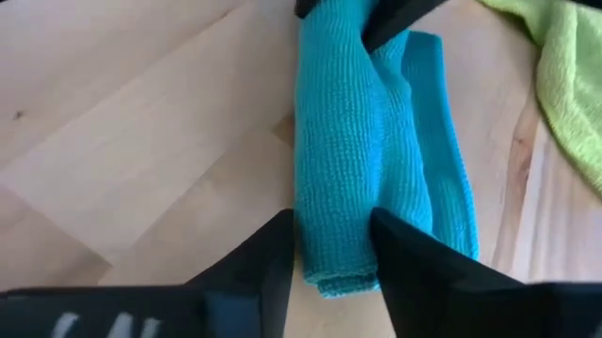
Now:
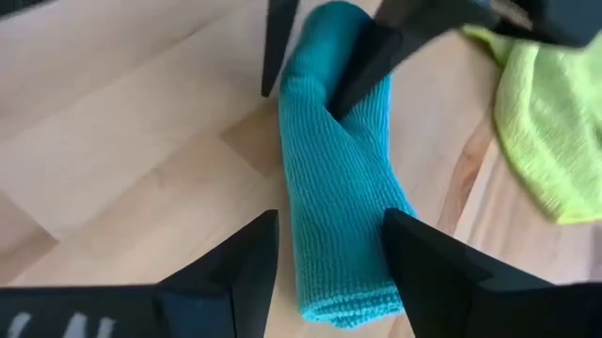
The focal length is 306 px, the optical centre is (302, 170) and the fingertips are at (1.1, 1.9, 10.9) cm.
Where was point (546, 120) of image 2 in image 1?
[588, 100]
